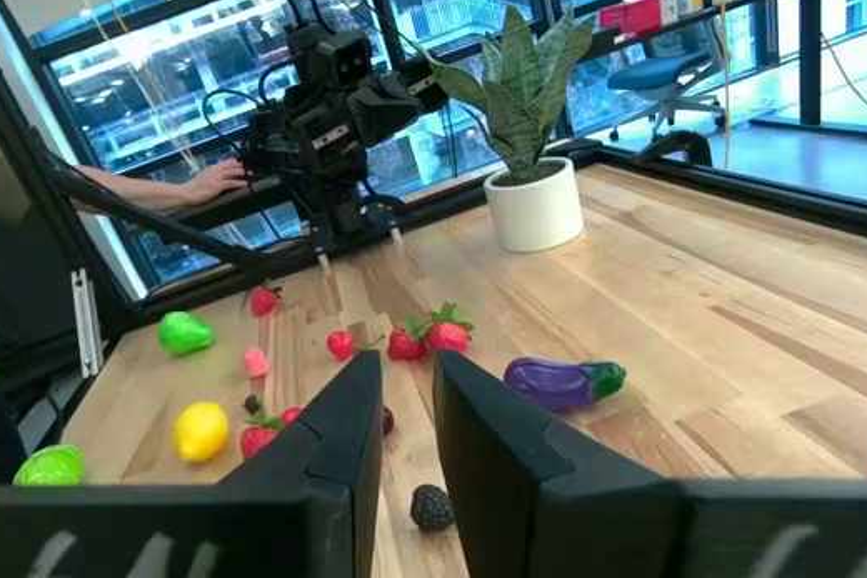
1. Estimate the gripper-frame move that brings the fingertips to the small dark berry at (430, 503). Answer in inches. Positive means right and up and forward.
(+1.0, -6.5, +5.6)
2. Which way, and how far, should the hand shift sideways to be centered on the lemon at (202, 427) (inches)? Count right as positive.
-5.4
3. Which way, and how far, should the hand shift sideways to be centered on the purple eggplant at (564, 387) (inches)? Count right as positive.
+4.5
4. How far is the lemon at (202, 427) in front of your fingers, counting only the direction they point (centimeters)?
26.2
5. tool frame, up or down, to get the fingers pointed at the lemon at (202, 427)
down
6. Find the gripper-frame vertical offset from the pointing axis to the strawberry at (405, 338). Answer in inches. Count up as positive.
-6.0
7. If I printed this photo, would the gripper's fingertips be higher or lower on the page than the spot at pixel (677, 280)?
lower
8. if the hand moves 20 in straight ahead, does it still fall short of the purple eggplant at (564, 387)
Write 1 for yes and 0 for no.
0
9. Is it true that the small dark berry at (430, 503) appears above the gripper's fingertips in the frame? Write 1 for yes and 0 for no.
0
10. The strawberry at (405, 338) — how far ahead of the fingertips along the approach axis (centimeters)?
31.9
